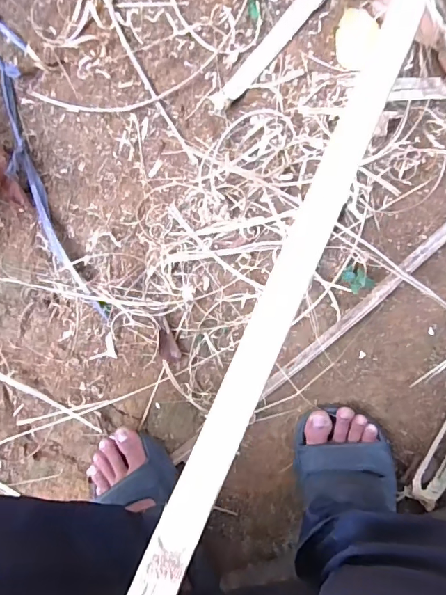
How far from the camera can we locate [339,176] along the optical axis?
359 millimetres

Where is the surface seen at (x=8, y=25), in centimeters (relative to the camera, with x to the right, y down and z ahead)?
(-27.1, -34.3, 59.6)

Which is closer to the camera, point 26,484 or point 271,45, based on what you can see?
point 271,45

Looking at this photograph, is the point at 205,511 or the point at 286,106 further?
the point at 286,106

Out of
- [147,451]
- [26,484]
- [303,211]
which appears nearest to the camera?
[303,211]

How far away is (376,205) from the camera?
543mm

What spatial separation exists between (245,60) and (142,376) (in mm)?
422

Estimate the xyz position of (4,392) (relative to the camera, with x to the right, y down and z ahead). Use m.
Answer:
(-0.312, 0.138, 0.660)

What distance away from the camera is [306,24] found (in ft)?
1.756

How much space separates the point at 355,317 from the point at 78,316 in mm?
366

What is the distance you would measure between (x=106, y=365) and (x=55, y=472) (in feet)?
0.605

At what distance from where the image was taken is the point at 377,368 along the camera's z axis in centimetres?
55.6

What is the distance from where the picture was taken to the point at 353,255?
1.784 ft

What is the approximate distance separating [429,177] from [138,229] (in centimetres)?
36.6

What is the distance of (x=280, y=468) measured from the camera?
1.939 ft

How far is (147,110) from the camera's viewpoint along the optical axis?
57.3 cm

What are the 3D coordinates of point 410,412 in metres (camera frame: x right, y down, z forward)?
(0.240, 0.147, 0.557)

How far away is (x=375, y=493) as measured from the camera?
0.500 m

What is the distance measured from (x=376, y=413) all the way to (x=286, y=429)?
0.116 m

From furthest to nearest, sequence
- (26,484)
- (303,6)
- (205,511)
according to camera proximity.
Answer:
(26,484) > (303,6) > (205,511)

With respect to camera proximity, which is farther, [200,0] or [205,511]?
[200,0]

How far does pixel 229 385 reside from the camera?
327 millimetres

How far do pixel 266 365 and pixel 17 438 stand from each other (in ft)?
1.632
